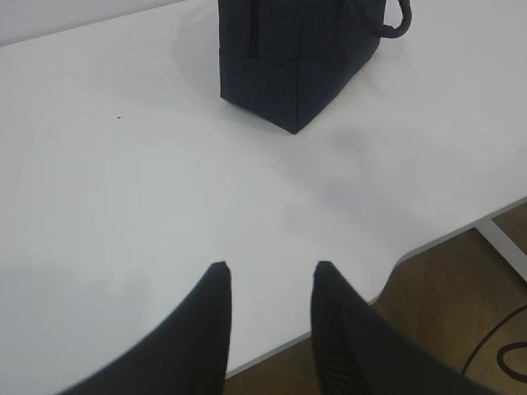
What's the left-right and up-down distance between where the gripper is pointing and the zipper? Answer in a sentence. You'd go 1.6 centimeters left and 7.7 centimeters up.
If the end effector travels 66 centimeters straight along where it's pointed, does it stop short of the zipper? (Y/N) N
